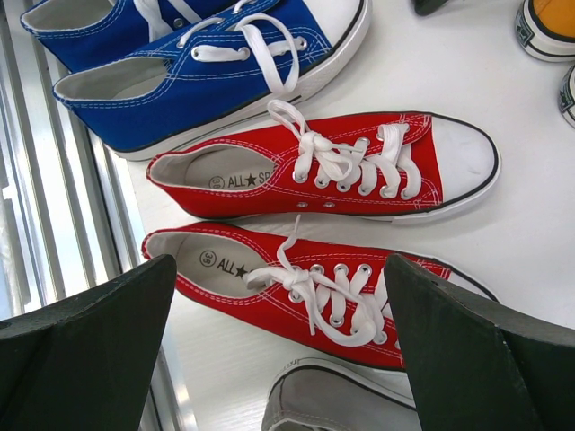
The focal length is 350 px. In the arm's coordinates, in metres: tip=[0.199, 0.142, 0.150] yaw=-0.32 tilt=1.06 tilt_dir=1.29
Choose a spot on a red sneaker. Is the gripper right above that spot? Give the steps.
Red sneaker: at (414, 166)
Spot straight below the gripper: (287, 271)
Error right in the picture ≈ 0.087 m
Error up in the picture ≈ 0.072 m
Picture right, in the arm's axes = (cos(yaw), sin(yaw)) = (cos(-0.32), sin(-0.32)) = (0.949, -0.315)
Picture up, in the arm's axes = (-sin(yaw), cos(yaw)) = (0.315, 0.949)
Move = error right × picture right + error up × picture up = 0.087 × (0.949, -0.315) + 0.072 × (0.315, 0.949) = (0.105, 0.041) m
New position = tip + move = (0.199, 0.142) + (0.105, 0.041) = (0.304, 0.183) m
Length of the move = √(0.105² + 0.041²) = 0.113 m
Lined up (within 0.02 m)? 0.113 ≥ 0.02, so no
